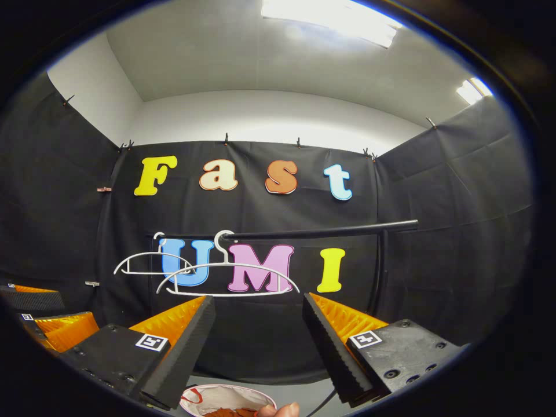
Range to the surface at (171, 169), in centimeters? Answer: 101.5 cm
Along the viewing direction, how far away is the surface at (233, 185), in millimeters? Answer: 1066 mm
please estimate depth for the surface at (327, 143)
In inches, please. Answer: 54.9 in
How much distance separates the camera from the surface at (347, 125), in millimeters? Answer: 1910 mm
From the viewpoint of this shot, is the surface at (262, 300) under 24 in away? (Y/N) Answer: N
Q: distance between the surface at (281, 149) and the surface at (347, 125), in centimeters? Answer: 123.9 cm
